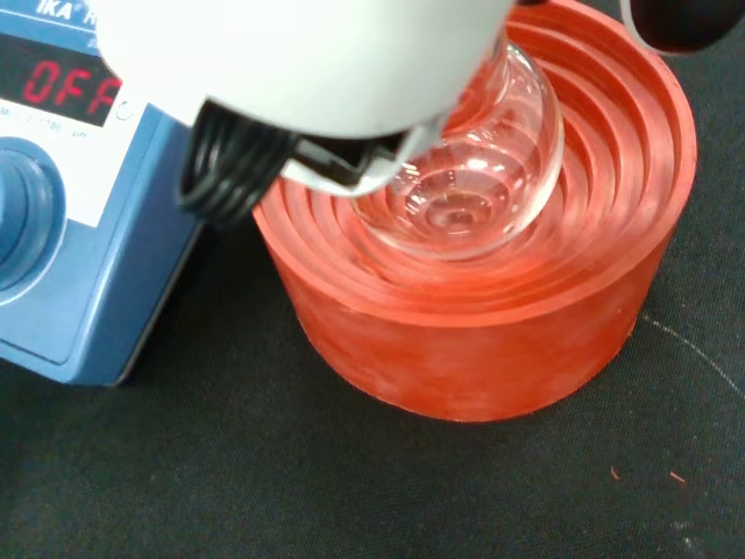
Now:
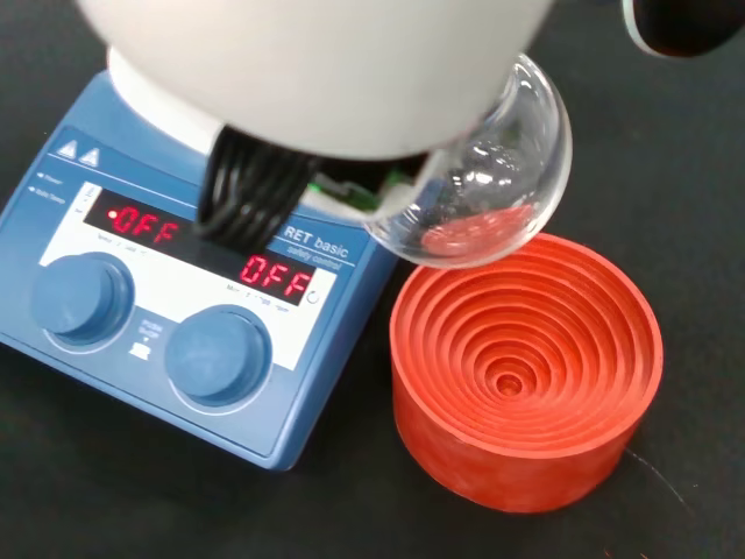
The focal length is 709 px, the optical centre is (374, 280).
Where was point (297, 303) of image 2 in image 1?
[101, 122]
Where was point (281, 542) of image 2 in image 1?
[110, 492]
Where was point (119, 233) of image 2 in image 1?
out of view
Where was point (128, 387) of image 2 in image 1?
out of view
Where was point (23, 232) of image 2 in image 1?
out of view
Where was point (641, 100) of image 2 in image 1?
out of view
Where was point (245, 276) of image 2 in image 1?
[29, 94]
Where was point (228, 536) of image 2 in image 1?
[33, 488]
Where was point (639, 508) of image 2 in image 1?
[666, 402]
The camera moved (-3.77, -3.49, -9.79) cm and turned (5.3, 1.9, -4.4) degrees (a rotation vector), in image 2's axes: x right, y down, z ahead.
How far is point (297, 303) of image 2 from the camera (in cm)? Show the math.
In image 1: (101, 122)
Lens distortion: small
With the camera's turn undone = (101, 122) rotated by (-5.3, -1.9, 4.4) degrees = (89, 167)
Parallax in x = 89 - 297 = -208 px
Pixels from centre = 89 - 374 = -285 px
Depth = (focal length * move right - pixels from centre * move ahead) / parallax = (709 * (-3.77) - (-285) * (-9.79)) / (-208) = (-2672.93 - 2790.15) / (-208) = -5463.08 / (-208) = 26.3 cm
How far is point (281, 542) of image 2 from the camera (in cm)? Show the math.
In image 1: (110, 492)
Lens distortion: small
With the camera's turn undone = (110, 492) rotated by (-5.3, -1.9, 4.4) degrees = (55, 546)
Parallax in x = 55 - 281 = -226 px
Pixels from centre = 55 - 374 = -319 px
Depth = (focal length * move right - pixels from centre * move ahead) / parallax = (709 * (-3.77) - (-319) * (-9.79)) / (-226) = (-2672.93 - 3123.01) / (-226) = -5795.94 / (-226) = 25.6 cm
